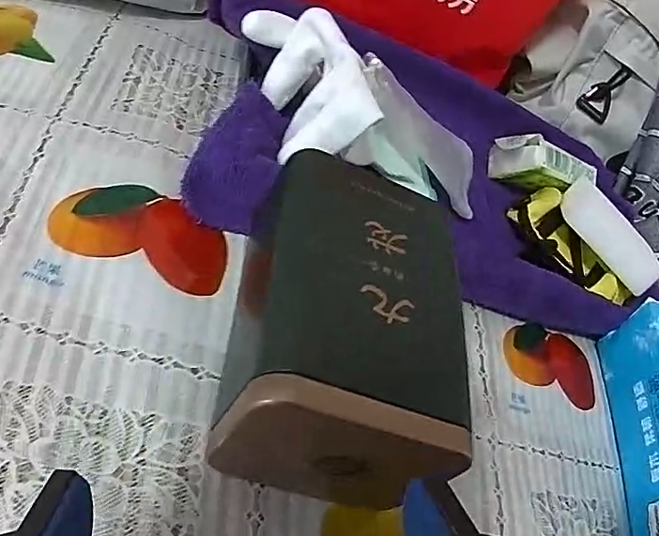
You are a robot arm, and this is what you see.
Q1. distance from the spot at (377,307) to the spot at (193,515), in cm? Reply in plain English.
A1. The direct distance between the spot at (377,307) and the spot at (193,515) works out to 9.7 cm.

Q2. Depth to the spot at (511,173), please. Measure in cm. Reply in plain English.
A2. Measured from the camera, the spot at (511,173) is 40.7 cm away.

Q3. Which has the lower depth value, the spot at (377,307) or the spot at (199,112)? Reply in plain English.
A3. Of the spot at (377,307) and the spot at (199,112), the lower depth value goes to the spot at (377,307).

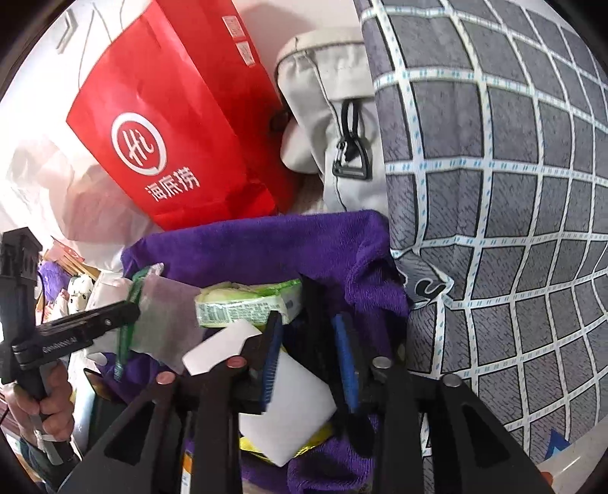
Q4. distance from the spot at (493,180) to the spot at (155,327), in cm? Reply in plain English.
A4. The direct distance between the spot at (493,180) and the spot at (155,327) works out to 29.8 cm.

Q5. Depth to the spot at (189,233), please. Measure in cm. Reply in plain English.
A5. Measured from the camera, the spot at (189,233) is 25.4 cm away.

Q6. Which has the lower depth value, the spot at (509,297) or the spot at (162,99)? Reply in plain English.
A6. Of the spot at (509,297) and the spot at (162,99), the lower depth value goes to the spot at (509,297).

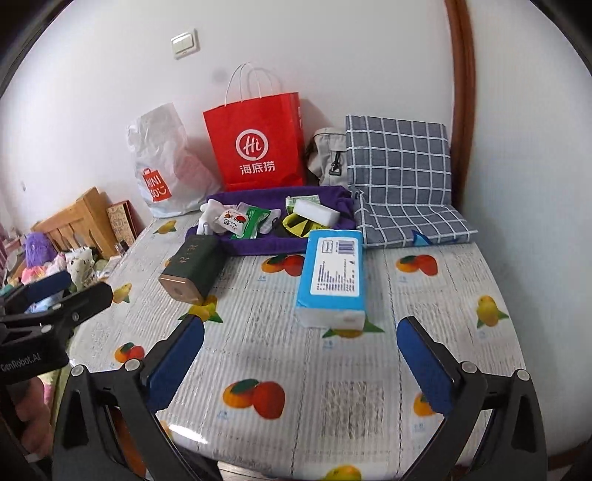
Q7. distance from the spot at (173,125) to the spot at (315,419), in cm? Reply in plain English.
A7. The direct distance between the spot at (173,125) and the spot at (315,419) works out to 65.5 cm.

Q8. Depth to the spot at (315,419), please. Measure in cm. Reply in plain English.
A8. Measured from the camera, the spot at (315,419) is 22.1 cm away.

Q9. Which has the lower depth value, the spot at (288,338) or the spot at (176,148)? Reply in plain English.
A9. Of the spot at (288,338) and the spot at (176,148), the lower depth value goes to the spot at (288,338).

